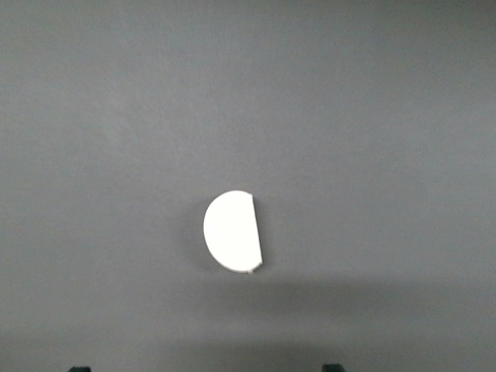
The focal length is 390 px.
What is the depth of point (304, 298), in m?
0.344
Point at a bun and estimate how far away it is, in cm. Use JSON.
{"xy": [231, 233], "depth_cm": 31.7}
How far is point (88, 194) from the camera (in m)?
0.331
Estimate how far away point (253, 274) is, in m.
0.341
